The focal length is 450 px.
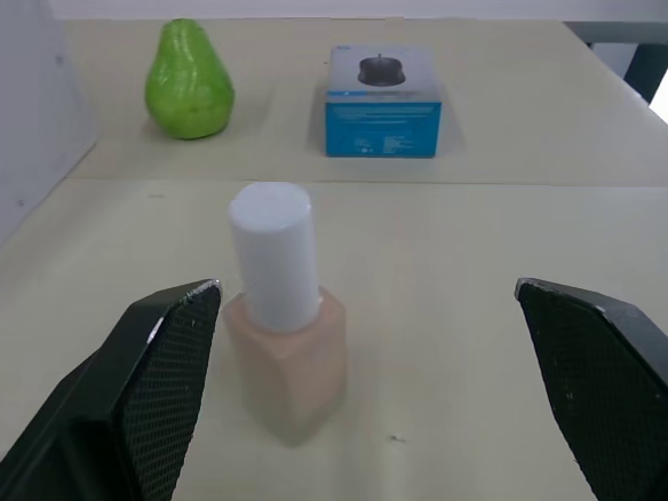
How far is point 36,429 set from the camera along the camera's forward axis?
5.6 centimetres

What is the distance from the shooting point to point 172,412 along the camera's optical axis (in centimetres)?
7.3

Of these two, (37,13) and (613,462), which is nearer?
(613,462)

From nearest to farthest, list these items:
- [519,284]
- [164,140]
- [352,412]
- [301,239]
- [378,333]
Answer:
[519,284] < [301,239] < [352,412] < [378,333] < [164,140]

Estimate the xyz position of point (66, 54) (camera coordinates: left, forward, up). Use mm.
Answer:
(194, 322, 142)

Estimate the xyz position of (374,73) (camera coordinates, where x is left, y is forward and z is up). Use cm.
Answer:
(-3.1, 34.6, 13.6)

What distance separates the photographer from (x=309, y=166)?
336 millimetres

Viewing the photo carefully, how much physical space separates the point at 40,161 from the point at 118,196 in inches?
2.14

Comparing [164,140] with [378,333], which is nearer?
[378,333]

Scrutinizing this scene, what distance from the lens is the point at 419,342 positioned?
21.6cm

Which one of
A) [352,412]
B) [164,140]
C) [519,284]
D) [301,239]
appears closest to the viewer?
[519,284]

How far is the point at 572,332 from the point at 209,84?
324 mm

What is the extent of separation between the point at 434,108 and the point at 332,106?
2.80 inches

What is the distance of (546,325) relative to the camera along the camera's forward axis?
0.09 metres

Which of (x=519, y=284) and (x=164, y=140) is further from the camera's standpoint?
(x=164, y=140)

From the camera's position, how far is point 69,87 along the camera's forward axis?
1.074 feet

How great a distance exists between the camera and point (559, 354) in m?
0.09

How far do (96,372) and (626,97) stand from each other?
1.639 feet

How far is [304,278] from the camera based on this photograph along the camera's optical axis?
0.448ft

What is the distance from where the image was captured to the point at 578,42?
1.726 ft

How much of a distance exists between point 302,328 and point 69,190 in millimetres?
255

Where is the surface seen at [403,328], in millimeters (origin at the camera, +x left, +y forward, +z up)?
(-34, 222, -38)

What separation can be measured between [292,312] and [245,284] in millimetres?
17
